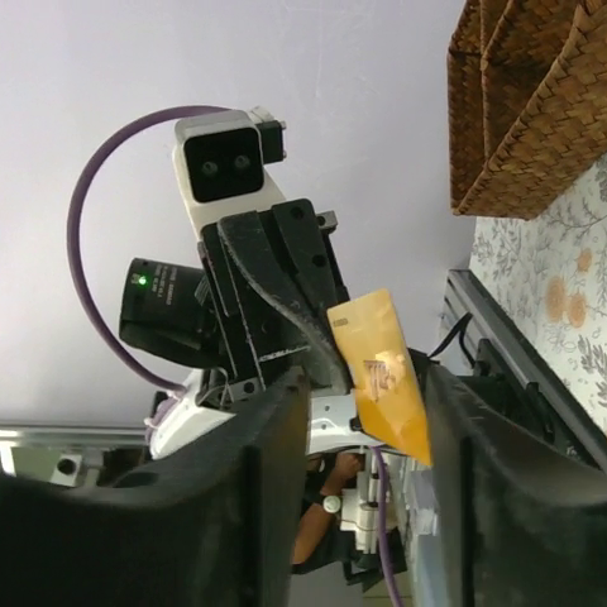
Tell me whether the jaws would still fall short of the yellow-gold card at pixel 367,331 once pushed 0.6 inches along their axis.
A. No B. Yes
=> B. Yes
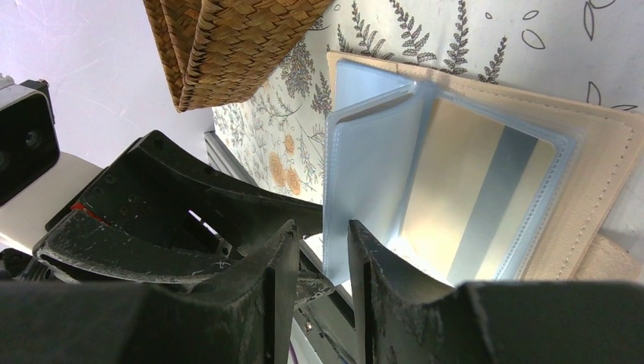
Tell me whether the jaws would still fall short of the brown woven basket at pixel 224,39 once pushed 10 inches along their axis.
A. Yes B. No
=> B. No
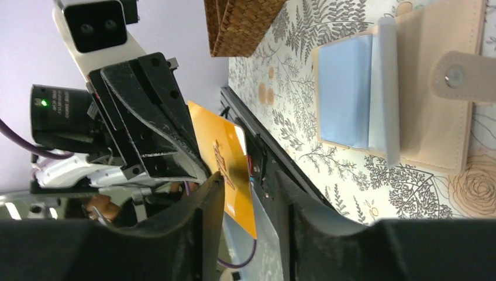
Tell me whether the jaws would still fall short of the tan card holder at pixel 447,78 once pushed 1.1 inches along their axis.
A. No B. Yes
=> A. No
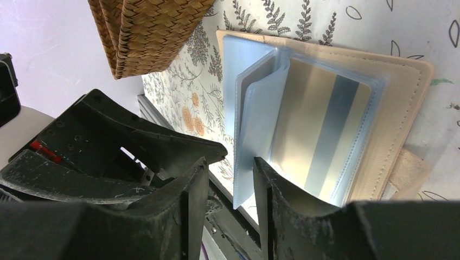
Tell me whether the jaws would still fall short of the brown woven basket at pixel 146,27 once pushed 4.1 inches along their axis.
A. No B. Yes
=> B. Yes
